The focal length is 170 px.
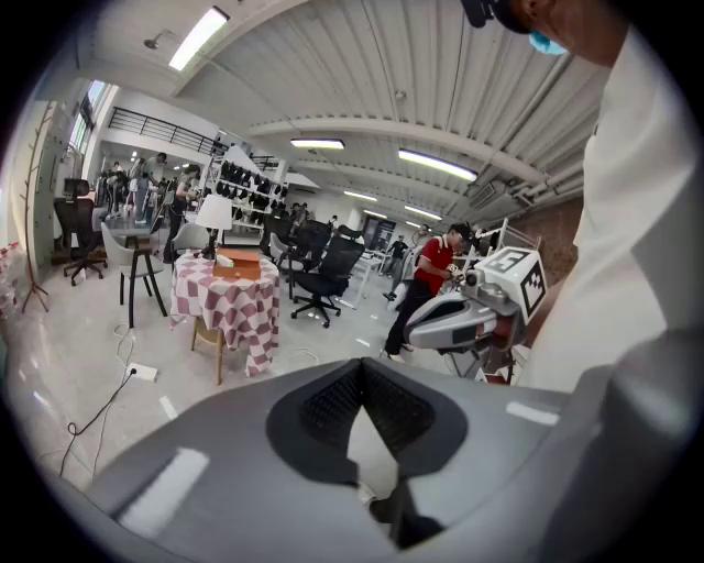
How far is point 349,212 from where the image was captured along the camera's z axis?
5.08m

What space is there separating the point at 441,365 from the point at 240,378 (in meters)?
2.12

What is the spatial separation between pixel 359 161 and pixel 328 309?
360.1 cm

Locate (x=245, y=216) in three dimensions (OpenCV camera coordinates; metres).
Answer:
(-2.580, -1.486, 3.366)

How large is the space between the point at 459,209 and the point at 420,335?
17.224 ft

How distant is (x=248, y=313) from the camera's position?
754 millimetres

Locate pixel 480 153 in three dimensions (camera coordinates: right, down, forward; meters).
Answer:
(1.701, -1.705, 1.591)

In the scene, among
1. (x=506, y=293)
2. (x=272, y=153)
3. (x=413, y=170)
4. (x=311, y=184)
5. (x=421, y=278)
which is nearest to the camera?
(x=506, y=293)

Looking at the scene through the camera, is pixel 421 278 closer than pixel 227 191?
Yes

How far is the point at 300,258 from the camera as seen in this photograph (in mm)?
2457

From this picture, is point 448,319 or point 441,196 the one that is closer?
point 448,319

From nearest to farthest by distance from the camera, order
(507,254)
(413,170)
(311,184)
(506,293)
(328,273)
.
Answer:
(506,293), (507,254), (328,273), (413,170), (311,184)

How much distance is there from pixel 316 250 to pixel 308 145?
214.4 cm

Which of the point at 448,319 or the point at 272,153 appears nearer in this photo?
the point at 448,319

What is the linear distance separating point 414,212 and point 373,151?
2.65m

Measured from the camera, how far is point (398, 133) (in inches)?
74.34

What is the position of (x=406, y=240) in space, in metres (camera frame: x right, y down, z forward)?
(1.652, -1.232, 5.086)

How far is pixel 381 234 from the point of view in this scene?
5180 millimetres

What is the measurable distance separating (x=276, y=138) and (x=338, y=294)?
4.00 meters

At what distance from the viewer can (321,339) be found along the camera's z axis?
5.397 ft

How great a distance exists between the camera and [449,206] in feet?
13.51

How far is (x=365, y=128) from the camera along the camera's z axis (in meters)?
1.96

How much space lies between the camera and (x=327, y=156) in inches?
146.10
